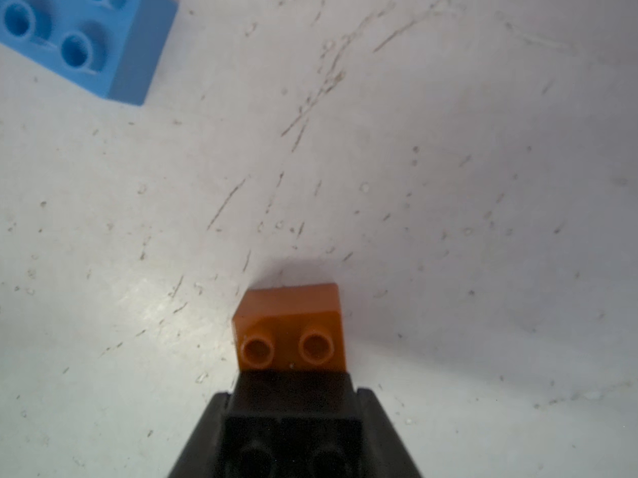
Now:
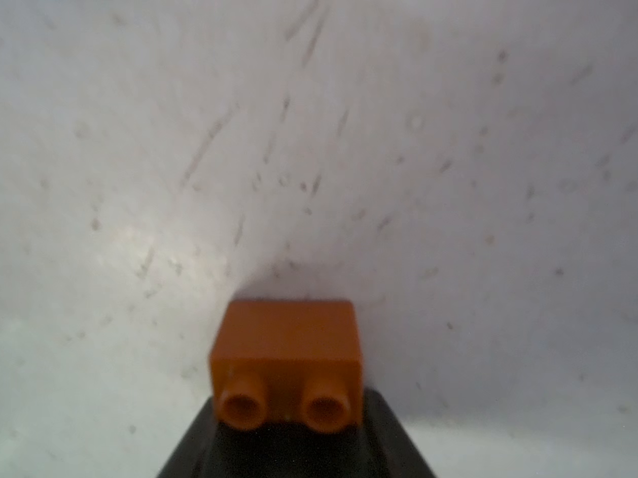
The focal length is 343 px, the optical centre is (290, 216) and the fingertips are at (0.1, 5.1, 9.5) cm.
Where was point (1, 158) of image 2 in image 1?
[79, 208]
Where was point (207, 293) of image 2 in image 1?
[220, 309]
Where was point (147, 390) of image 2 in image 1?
[166, 394]
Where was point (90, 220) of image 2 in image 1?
[139, 253]
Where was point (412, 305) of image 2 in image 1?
[371, 318]
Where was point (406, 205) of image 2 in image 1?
[362, 243]
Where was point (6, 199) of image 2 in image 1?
[78, 237]
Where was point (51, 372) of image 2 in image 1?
[89, 379]
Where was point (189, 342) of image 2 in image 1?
[204, 350]
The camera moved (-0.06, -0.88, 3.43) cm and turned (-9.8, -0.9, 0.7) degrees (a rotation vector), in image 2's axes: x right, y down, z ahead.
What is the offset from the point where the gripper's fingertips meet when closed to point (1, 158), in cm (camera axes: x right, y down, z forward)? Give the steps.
Same point in image 1: (79, 208)
Lens distortion: small
With the camera's turn undone = (79, 208) rotated by (9.8, 0.9, -0.7) degrees = (82, 151)
Parallax in x = 82 - 1 = 81 px
Pixels from centre = 82 - 290 = -208 px
Depth = (focal length · move right - pixels from centre · move ahead) / parallax = (343 · (-0.06) - (-208) · 3.43) / 81 = (-20.58 - (-713.44)) / 81 = 692.86 / 81 = 8.6 cm
Right of the camera = (x - centre x) · depth / focal length = (1 - 290) · 8.6 / 343 = -7.2 cm
Down from the camera = (y - centre y) · depth / focal length = (158 - 216) · 8.6 / 343 = -1.5 cm
Offset = (right, down, depth) - fingertips = (-7.2, -1.5, 8.6) - (0.1, 5.1, 9.5) = (-7.3, -6.6, -0.9) cm
Would closing now pinch that exact spot? no
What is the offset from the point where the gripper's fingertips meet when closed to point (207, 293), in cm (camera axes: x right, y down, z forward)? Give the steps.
Same point in image 1: (220, 309)
Lens distortion: small
With the camera's turn undone = (220, 309) rotated by (9.8, 0.9, -0.7) degrees = (228, 249)
Parallax in y = 249 - 293 = -44 px
Pixels from centre = 249 - 216 = 33 px
Depth = (focal length · move down - pixels from centre · move ahead) / parallax = (343 · (-0.88) - 33 · 3.43) / (-44) = (-301.84 - 113.19) / (-44) = -415.03 / (-44) = 9.4 cm
Right of the camera = (x - centre x) · depth / focal length = (207 - 290) · 9.4 / 343 = -2.3 cm
Down from the camera = (y - centre y) · depth / focal length = (293 - 216) · 9.4 / 343 = 2.1 cm
Offset = (right, down, depth) - fingertips = (-2.3, 2.1, 9.4) - (0.1, 5.1, 9.5) = (-2.4, -3.0, -0.1) cm
Would closing now pinch that exact spot? no
